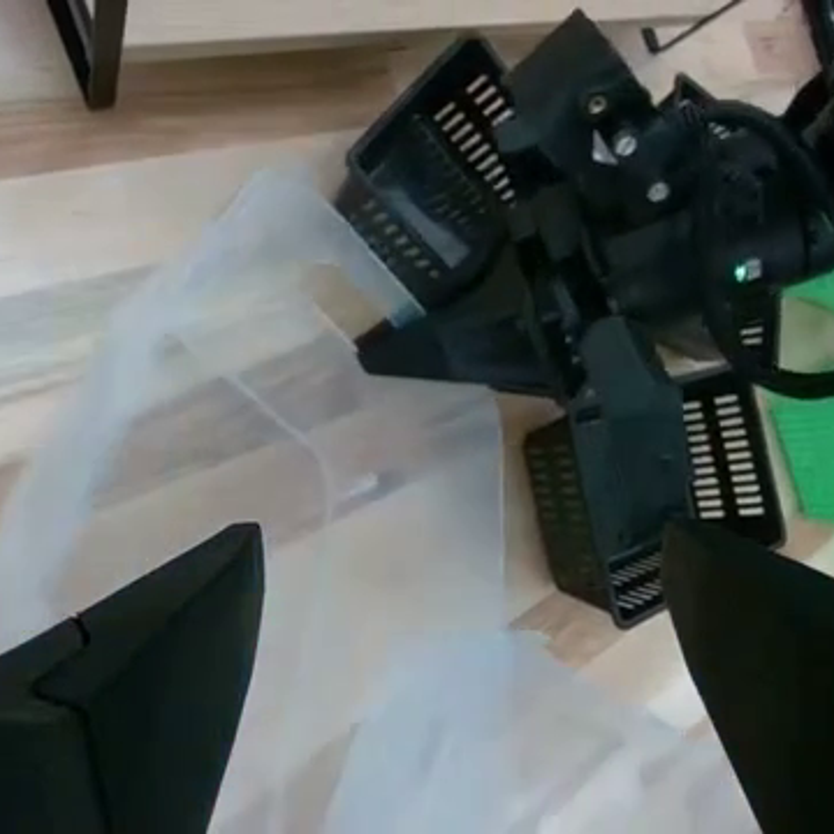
the black basket seen at <425, 195> camera range = 0.398 m
Wrist camera up/down from the gripper axis toward the black basket seen at <425, 195> = Up
